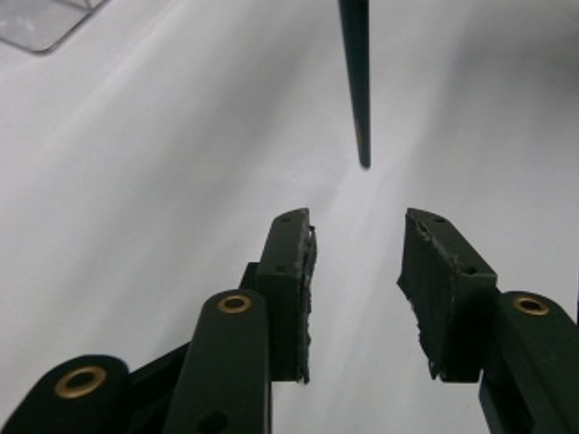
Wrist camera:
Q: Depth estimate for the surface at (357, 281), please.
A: I'd estimate 0.181 m.
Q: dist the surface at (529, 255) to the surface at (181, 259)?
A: Approximately 0.171 m.
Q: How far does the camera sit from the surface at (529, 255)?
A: It's about 0.189 m away.
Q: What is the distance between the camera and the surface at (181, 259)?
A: It's 0.184 m away.
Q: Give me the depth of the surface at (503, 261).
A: 0.187 m from the camera.
